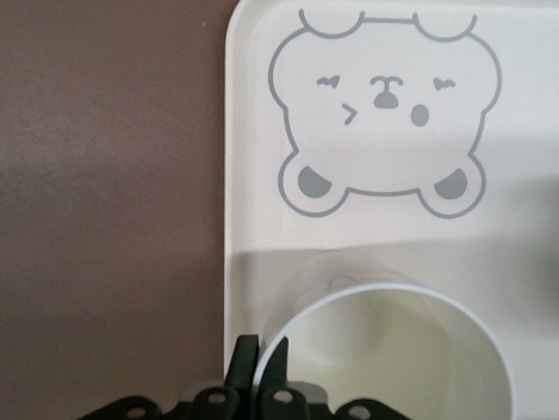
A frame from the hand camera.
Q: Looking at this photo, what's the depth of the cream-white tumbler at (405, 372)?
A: 19.6 centimetres
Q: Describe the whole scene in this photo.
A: A white tray with a grey cartoon bear face, shown upside down, lies beside a plain brown surface. A pale cup is at the bottom of the view, with black gripper fingers at its rim.
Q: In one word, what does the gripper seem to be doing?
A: Grasping
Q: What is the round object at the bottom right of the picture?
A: It is a cream-white cup, seen from above.
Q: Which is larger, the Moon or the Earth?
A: The Earth
